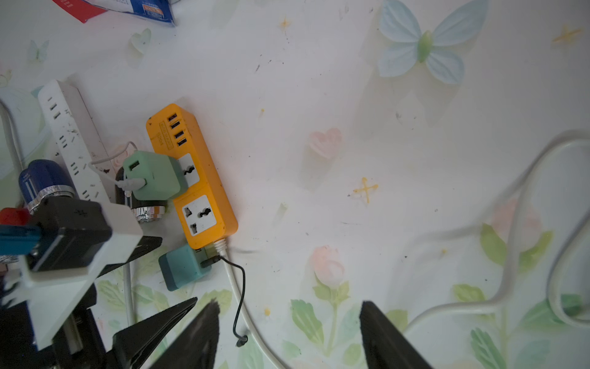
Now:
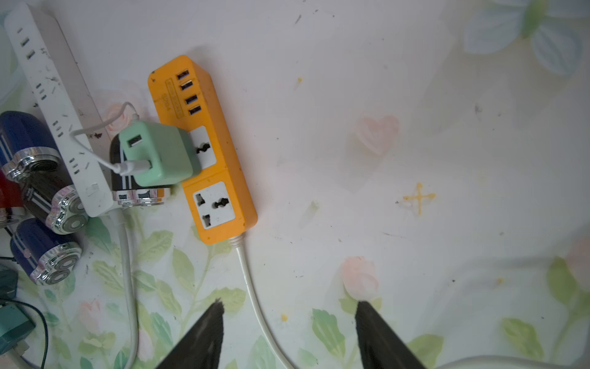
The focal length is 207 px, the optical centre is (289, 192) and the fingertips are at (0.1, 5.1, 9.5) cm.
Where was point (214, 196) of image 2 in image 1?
[199, 208]
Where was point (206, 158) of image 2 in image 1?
[191, 178]
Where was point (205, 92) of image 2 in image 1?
[190, 128]
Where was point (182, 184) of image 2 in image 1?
[173, 200]
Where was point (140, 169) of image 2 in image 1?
[138, 185]
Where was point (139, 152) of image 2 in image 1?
[137, 173]
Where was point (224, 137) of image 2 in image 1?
[206, 160]
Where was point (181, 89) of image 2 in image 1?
[171, 128]
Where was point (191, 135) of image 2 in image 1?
[179, 161]
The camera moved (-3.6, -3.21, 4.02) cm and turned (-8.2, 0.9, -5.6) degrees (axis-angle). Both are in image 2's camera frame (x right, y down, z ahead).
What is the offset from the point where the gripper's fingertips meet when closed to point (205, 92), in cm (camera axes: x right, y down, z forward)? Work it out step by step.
Match in image 1: (190, 128)
Lens distortion: small
With the camera's turn undone = (190, 128) rotated by (8.2, -0.9, 5.6) degrees = (188, 83)
Shift in x = 188 - 205 = -17 px
Pixels from centre = 188 - 289 = -101 px
Depth = (focal length × move right - pixels from centre × move ahead) / shift = (207 × (-3.6) - (-101) × 4.02) / (-17) = (-745.2 - (-406.02)) / (-17) = -339.18 / (-17) = 20.0 cm
Right of the camera ≈ -8.1 cm
Down from the camera ≈ -9.0 cm
Offset = (right, down, depth) - fingertips = (-8.1, -9.0, 20.0) - (0.1, 5.1, 9.5) = (-8.2, -14.1, 10.5) cm
Between the fingers? no
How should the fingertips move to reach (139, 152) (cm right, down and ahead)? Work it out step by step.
Match in image 1: (137, 173)
Lens distortion: small
With the camera's turn undone = (137, 173) rotated by (8.2, -0.9, 5.6) degrees = (132, 126)
Shift in y = 126 - 152 = -26 px
Pixels from centre = 126 - 192 = -66 px
Depth = (focal length × move down - pixels from centre × move ahead) / shift = (207 × (-3.21) - (-66) × 4.02) / (-26) = (-664.47 - (-265.32)) / (-26) = -399.15 / (-26) = 15.4 cm
Right of the camera ≈ -11.2 cm
Down from the camera ≈ -2.8 cm
Offset = (right, down, depth) - fingertips = (-11.2, -2.8, 15.4) - (0.1, 5.1, 9.5) = (-11.3, -7.9, 5.9) cm
Between the fingers? no
